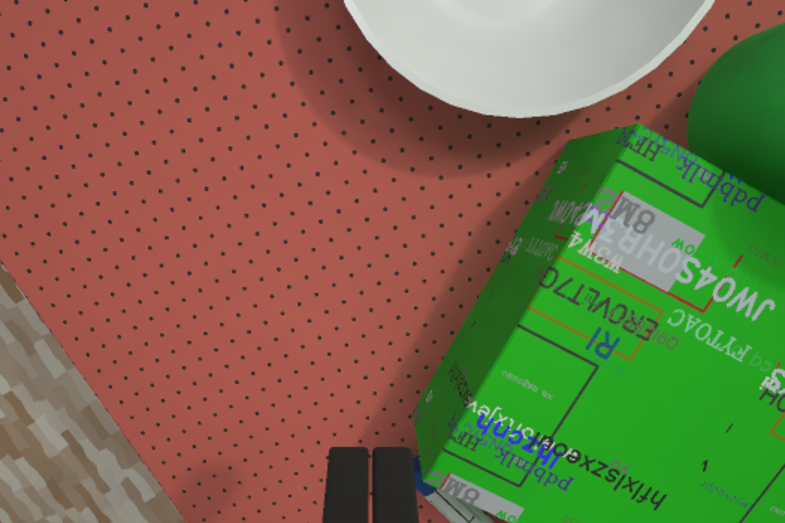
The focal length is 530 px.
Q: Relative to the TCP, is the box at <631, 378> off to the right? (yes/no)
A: Yes.
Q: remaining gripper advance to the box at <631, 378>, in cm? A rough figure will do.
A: 6 cm.
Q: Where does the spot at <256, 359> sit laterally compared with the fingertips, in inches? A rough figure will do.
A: Left: 2 in.
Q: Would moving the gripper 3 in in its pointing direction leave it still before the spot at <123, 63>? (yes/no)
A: Yes.
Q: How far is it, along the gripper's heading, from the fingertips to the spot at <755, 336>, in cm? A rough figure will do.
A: 6 cm.
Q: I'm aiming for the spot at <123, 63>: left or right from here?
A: Left.
